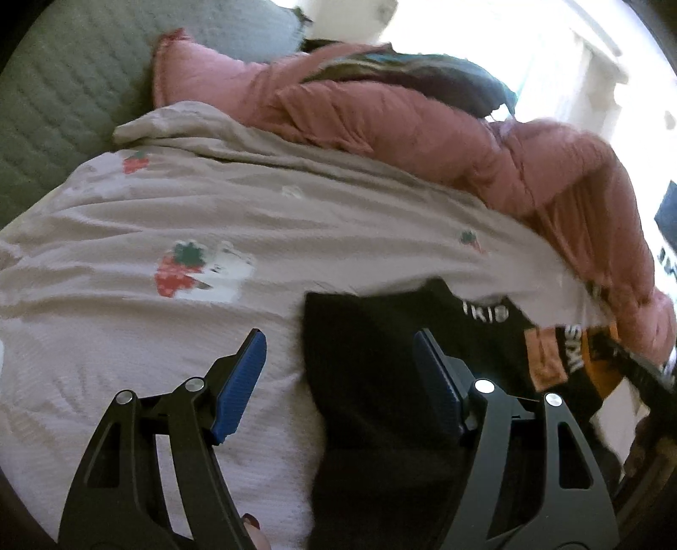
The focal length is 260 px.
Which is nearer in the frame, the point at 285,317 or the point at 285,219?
the point at 285,317

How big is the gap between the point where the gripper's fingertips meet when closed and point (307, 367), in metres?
0.06

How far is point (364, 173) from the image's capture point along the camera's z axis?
17.42 inches

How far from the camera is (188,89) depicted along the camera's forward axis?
1.221 ft

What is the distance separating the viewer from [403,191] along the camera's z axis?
448 millimetres

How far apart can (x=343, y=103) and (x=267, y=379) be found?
1.394 feet

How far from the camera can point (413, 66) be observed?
43.1 centimetres

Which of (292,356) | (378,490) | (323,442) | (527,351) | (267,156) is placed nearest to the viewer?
(378,490)

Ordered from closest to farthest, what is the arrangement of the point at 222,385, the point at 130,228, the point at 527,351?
the point at 222,385, the point at 130,228, the point at 527,351

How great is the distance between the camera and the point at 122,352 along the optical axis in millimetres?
136

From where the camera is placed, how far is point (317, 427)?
15.4cm

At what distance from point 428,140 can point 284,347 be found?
44.5cm

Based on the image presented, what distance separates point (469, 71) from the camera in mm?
408

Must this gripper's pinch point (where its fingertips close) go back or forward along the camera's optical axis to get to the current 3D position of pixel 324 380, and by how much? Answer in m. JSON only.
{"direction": "forward", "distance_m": 0.041}

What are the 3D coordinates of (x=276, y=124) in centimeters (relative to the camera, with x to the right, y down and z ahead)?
(-10.9, -26.1, 40.8)

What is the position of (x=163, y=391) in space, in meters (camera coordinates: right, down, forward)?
(-0.116, 0.081, 0.131)

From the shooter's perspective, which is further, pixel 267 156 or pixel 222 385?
pixel 267 156

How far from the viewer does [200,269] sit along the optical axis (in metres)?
0.22

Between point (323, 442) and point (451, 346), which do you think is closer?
point (323, 442)

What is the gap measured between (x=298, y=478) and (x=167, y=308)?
0.516 ft

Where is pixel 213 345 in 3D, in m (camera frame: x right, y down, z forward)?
(-0.092, 0.055, 0.171)

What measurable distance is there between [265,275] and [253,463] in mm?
164

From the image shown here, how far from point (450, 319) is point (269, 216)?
0.23m

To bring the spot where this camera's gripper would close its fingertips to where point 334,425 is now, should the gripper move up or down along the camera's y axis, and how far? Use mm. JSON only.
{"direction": "down", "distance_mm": 67}

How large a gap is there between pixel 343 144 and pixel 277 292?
30.9 centimetres

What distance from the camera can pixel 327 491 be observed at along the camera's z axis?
11.3cm

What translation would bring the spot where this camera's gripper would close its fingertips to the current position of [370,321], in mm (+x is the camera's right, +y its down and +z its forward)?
(29, 10, 92)
